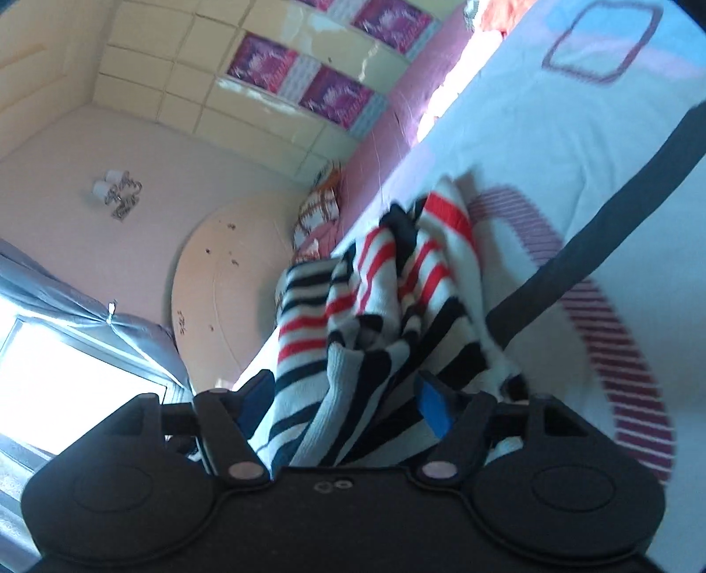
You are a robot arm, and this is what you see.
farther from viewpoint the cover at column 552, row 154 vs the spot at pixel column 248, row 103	spot at pixel column 248, row 103
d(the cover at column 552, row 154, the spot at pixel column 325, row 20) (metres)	2.37
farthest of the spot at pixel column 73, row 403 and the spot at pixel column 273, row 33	spot at pixel column 273, row 33
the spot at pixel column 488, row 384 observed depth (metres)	0.15
